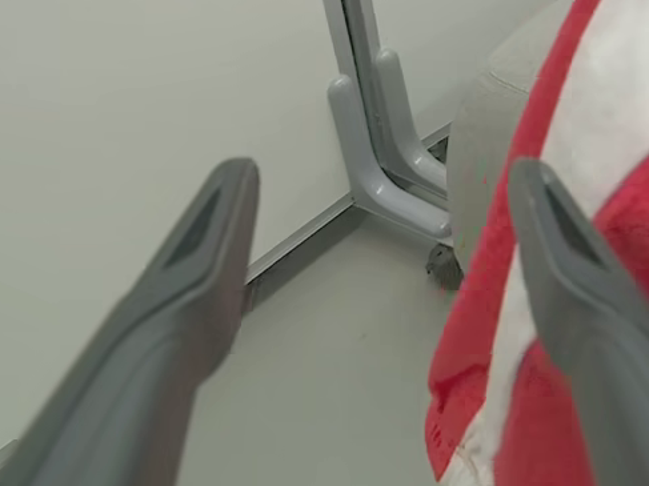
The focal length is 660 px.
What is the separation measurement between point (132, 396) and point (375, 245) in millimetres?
834

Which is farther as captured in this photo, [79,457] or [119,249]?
[119,249]

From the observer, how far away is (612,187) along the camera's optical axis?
10.1 cm

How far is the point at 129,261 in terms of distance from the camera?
697mm

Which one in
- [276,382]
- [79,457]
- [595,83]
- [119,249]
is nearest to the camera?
[79,457]

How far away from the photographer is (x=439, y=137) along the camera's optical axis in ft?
3.095

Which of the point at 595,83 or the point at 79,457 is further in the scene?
the point at 595,83

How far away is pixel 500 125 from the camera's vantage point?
1.648 feet

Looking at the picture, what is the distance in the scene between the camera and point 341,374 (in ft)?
2.486

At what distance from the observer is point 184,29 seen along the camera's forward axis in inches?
24.74

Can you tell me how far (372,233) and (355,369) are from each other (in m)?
0.222

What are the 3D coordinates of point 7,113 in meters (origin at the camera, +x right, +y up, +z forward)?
(-0.263, 0.109, 0.564)

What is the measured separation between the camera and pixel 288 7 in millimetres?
691

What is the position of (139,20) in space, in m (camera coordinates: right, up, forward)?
(-0.170, 0.205, 0.597)

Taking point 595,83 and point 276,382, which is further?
point 276,382

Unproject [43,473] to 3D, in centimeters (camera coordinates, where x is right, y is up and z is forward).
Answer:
(-2.4, -2.0, 6.4)

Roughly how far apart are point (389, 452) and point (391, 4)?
1.682 feet

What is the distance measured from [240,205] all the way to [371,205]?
76.8 centimetres

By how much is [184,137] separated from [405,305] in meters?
0.330

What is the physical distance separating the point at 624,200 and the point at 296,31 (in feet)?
2.151

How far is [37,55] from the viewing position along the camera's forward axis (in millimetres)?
559

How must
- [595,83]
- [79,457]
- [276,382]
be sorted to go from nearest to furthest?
[79,457] < [595,83] < [276,382]

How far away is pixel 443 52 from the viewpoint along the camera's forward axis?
874mm
